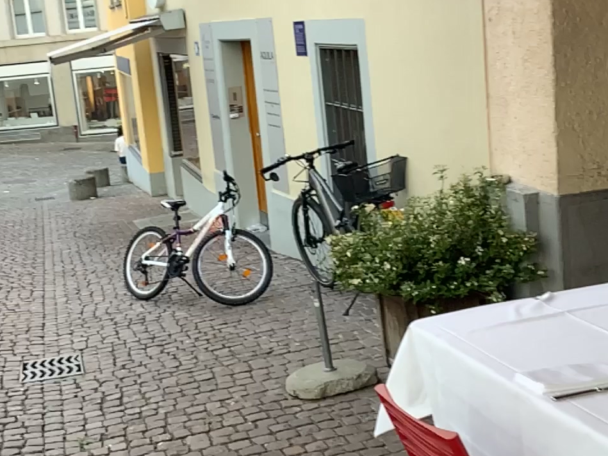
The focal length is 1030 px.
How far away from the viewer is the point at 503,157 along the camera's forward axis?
4.96 m

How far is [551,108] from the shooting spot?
4625mm

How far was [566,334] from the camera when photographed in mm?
2636

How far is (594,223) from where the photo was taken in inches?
188

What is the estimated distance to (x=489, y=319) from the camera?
9.42 feet
